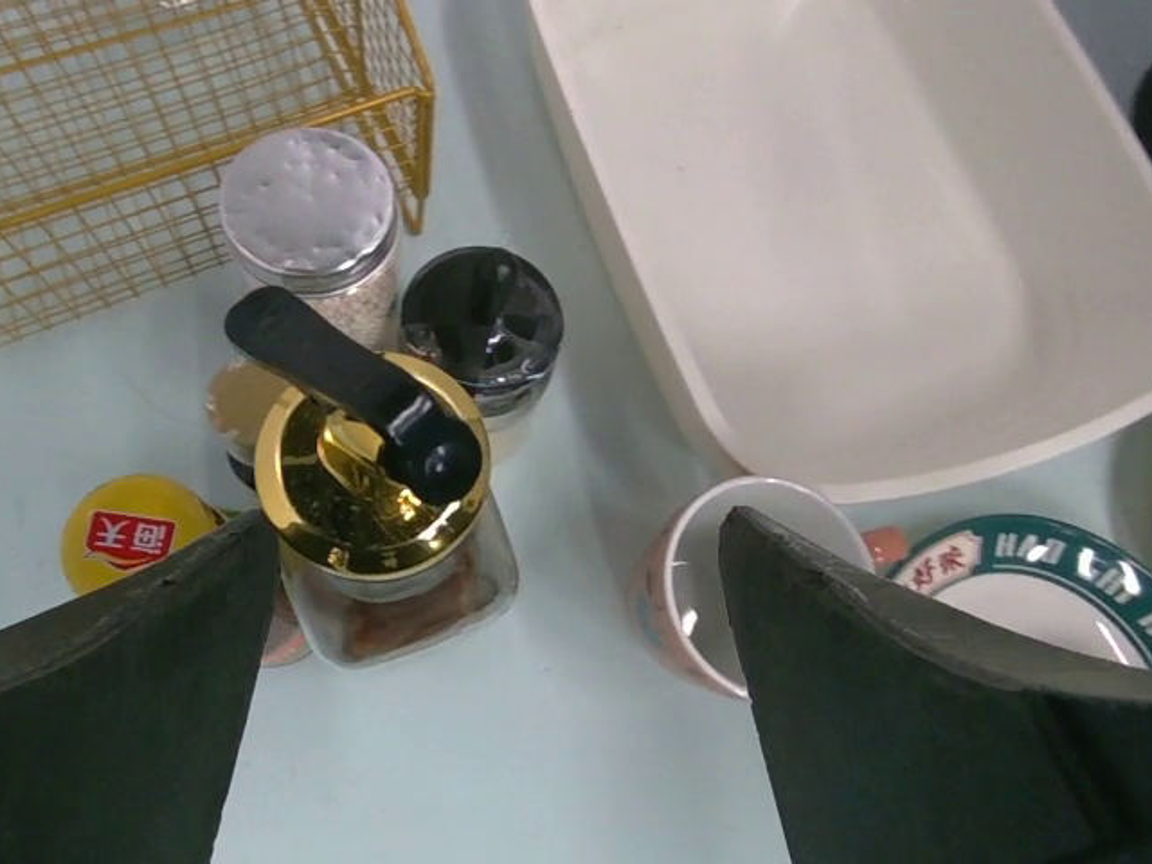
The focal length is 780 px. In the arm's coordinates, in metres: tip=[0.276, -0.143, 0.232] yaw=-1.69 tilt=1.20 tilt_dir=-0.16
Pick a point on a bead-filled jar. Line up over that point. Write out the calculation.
Bead-filled jar: pixel (306, 188)
Going straight down, the gripper lands at: (453, 628)
Gap right in the picture ≈ -0.057 m
Gap up in the picture ≈ 0.128 m
Picture right, in the arm's axes = (cos(yaw), sin(yaw)) = (cos(-1.69), sin(-1.69)) = (-0.119, -0.993)
Picture up, in the arm's axes = (-sin(yaw), cos(yaw)) = (0.993, -0.119)
Move = gap right × picture right + gap up × picture up = -0.057 × (-0.119, -0.993) + 0.128 × (0.993, -0.119) = (0.134, 0.041) m
New position = tip + move = (0.276, -0.143) + (0.134, 0.041) = (0.410, -0.102) m
Distance to move = √(0.134² + 0.041²) = 0.140 m
Lined up before moving (within 0.02 m)? 0.140 ≥ 0.02, so no
